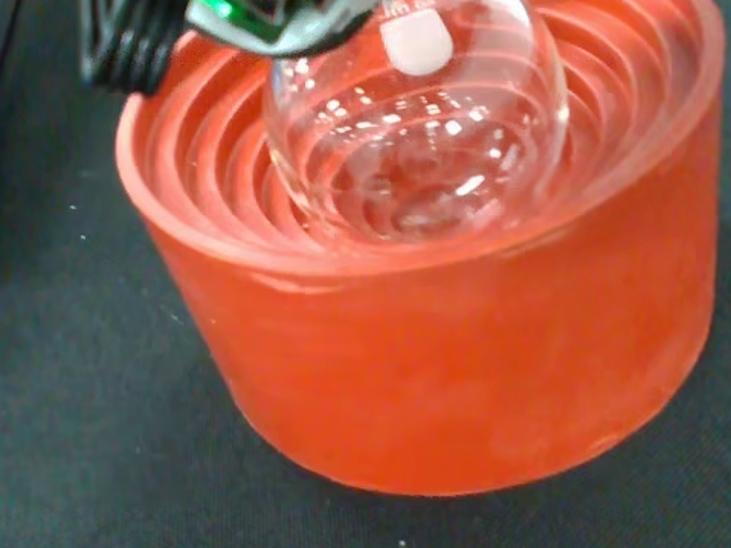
- What is the depth value of the surface at (563, 451)? Use cm.
- 14.0 cm.
- distance camera the surface at (499, 161)
Use cm.
- 14.5 cm.
- What's nearer the camera in this picture, the surface at (121, 197) or the surface at (267, 377)?
- The surface at (267, 377).
- Estimate the true distance between the surface at (121, 197) and the surface at (267, 377). Use cm.
- 10.3 cm.
- Please tell me the depth of the surface at (125, 348) as seen from the camera. Use cm.
- 18.6 cm.
- Between the surface at (713, 238) and the surface at (563, 451), how far is it? Use cm.
- 4.1 cm.
